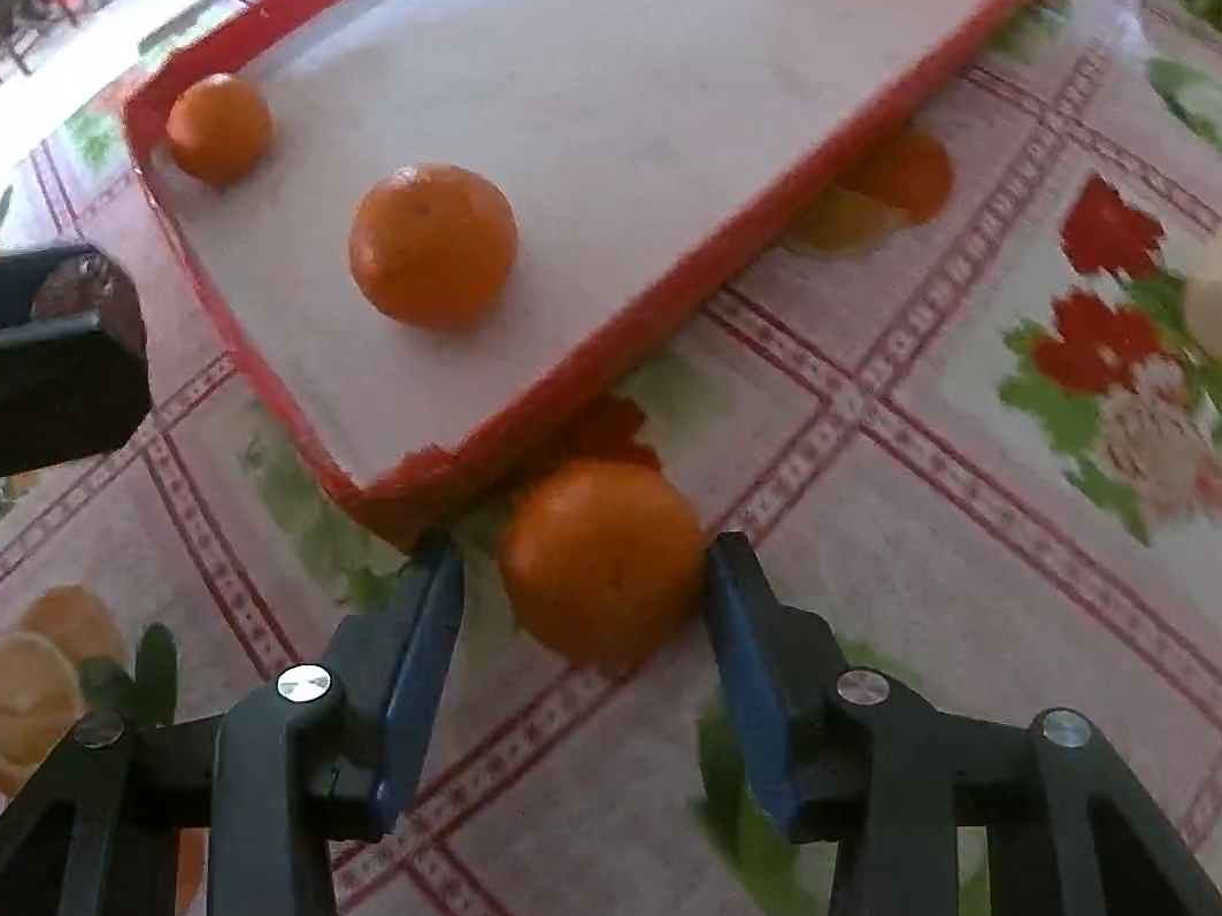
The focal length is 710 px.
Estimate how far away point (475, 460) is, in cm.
11.8
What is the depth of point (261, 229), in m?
0.189
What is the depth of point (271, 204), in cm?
19.4
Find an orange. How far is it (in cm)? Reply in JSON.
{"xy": [436, 233], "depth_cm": 13.7}
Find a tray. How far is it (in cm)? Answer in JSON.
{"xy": [659, 25], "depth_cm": 20.6}
